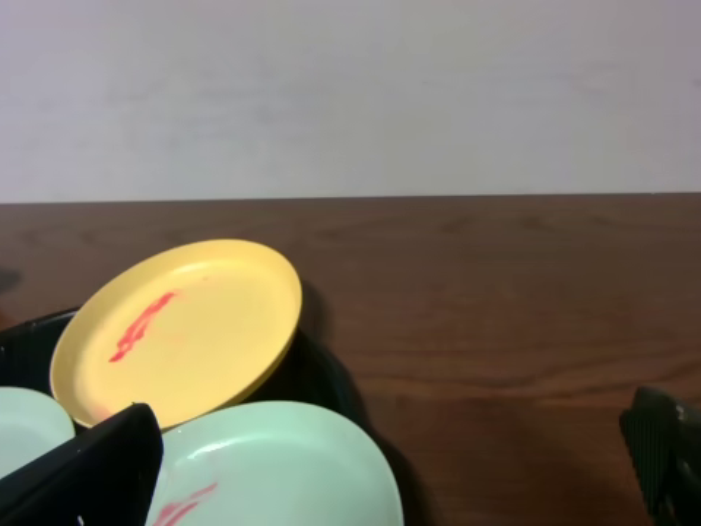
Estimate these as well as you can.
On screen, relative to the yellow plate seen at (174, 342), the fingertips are lower.
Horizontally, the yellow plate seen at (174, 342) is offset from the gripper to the left.
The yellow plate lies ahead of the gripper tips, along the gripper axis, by 22 centimeters.
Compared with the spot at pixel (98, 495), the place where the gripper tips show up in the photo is higher.
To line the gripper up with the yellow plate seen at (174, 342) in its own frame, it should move 15 centimeters left and 13 centimeters down.
